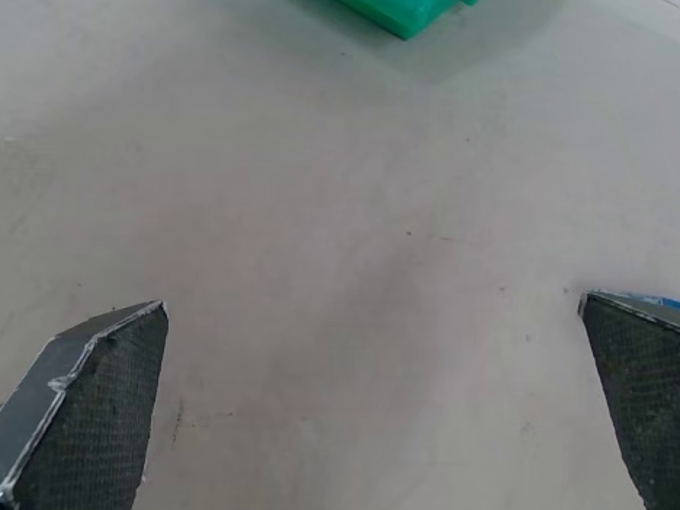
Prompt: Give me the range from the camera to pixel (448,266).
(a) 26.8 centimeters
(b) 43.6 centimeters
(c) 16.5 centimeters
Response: (c) 16.5 centimeters

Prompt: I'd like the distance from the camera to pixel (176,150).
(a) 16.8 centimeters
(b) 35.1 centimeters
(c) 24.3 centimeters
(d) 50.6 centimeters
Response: (a) 16.8 centimeters

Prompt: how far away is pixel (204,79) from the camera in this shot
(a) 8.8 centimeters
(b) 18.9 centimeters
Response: (b) 18.9 centimeters

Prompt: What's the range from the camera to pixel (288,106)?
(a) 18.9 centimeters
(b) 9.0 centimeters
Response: (a) 18.9 centimeters

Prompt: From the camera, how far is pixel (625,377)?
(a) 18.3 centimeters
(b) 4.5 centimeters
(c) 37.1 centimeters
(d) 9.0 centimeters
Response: (d) 9.0 centimeters

